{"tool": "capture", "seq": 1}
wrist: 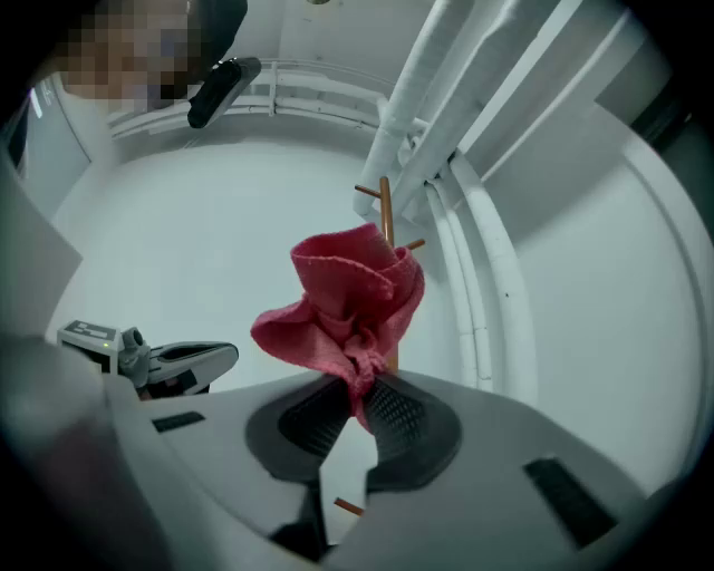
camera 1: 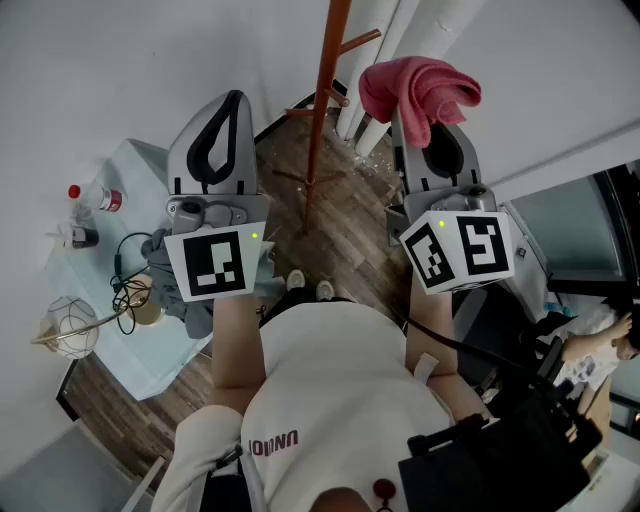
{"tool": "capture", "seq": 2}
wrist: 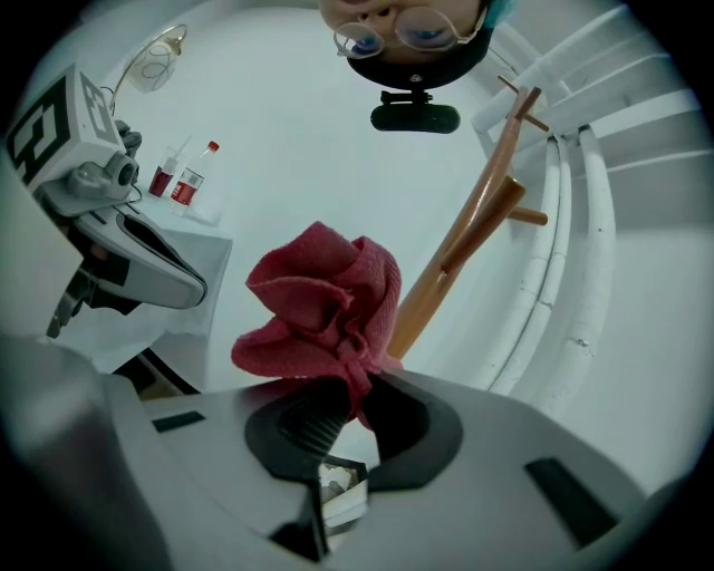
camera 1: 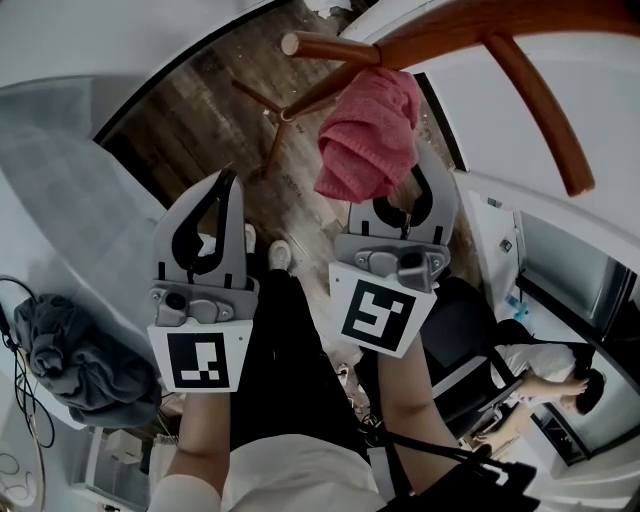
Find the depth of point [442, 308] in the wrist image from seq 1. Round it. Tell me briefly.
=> Its depth is about 85 cm.
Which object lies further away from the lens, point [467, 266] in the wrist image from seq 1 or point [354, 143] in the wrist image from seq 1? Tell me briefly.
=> Point [354, 143] in the wrist image from seq 1, it's more distant.
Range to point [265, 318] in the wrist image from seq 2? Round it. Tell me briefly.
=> The camera is 52 cm from point [265, 318] in the wrist image from seq 2.
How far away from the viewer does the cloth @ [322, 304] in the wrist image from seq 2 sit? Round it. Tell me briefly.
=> Somewhere near 10 cm.
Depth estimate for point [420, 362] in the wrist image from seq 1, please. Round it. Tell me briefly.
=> Roughly 70 cm from the viewpoint.
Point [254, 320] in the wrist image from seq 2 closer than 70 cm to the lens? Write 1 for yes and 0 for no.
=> 1
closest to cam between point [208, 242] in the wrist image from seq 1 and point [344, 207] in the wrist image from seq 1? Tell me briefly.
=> Point [208, 242] in the wrist image from seq 1, it seems.
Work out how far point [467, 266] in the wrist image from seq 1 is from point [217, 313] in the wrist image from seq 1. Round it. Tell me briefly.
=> It comes to 96 cm.
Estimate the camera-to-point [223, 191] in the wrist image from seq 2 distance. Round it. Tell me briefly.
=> Approximately 43 cm.
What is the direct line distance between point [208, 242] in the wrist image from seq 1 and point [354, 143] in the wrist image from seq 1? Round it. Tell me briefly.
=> Roughly 148 cm in a straight line.
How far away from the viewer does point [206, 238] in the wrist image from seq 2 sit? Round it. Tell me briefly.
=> Its depth is about 38 cm.
